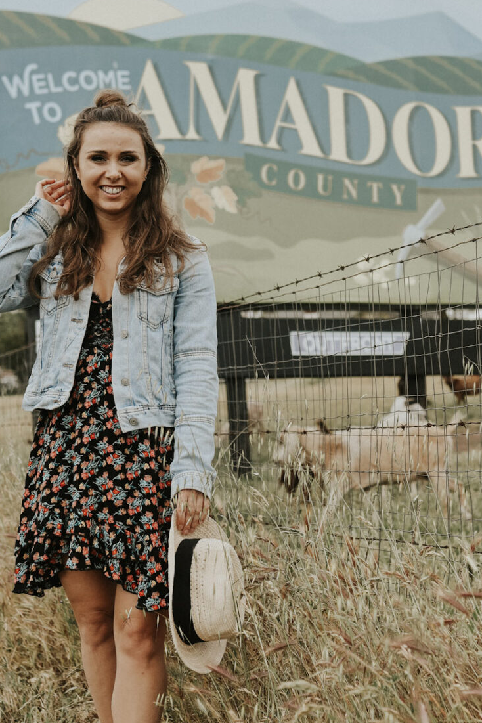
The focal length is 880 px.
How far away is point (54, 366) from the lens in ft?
7.85

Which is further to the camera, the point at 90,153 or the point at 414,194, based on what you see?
the point at 414,194

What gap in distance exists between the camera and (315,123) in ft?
26.3

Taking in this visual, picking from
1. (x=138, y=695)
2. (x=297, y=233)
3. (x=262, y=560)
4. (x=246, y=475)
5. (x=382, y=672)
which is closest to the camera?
(x=382, y=672)

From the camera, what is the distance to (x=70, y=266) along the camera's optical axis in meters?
2.42

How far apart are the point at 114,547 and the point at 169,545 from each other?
0.14m

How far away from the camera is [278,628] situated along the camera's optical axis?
2.40 meters

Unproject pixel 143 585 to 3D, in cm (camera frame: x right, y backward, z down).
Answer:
(-25, -225, 57)

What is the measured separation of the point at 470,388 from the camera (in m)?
2.93

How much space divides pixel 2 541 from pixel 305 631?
6.48ft

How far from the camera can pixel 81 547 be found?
2294mm

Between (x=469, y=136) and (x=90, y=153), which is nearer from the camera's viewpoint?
(x=90, y=153)

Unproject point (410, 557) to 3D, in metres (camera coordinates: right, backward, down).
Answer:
(0.46, -2.40, 0.53)

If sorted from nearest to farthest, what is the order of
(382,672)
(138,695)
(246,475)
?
1. (382,672)
2. (138,695)
3. (246,475)

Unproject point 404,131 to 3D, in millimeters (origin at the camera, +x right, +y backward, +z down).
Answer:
(1594, -8424, -2252)

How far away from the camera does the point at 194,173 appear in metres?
7.44

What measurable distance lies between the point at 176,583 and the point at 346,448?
117 centimetres

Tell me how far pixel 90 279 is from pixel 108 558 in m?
0.76

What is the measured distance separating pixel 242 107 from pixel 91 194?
5605 mm

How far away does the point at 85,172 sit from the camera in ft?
7.93

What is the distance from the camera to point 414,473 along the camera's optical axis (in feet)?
8.70

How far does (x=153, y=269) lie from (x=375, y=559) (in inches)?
39.9

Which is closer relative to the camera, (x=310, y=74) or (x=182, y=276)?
(x=182, y=276)
